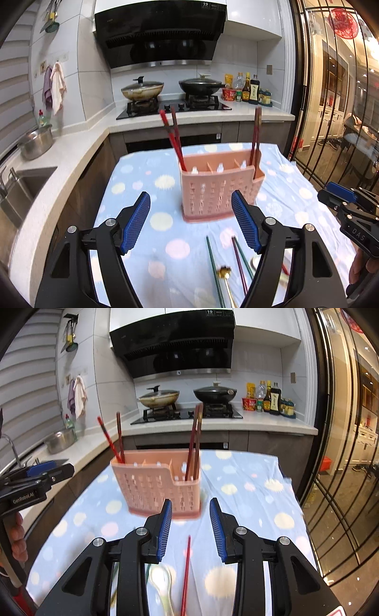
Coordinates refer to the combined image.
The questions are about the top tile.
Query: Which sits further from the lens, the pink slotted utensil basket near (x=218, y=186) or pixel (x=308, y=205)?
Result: pixel (x=308, y=205)
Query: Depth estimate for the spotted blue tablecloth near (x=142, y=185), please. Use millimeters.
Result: roughly 415 millimeters
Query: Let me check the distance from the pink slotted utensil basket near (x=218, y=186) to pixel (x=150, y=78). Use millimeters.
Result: roughly 1217 millimeters
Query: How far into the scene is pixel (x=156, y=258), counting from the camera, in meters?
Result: roughly 0.230 meters
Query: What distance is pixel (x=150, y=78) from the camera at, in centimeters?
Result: roughly 114.5 centimeters
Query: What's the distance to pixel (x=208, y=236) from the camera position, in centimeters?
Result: roughly 27.7 centimeters
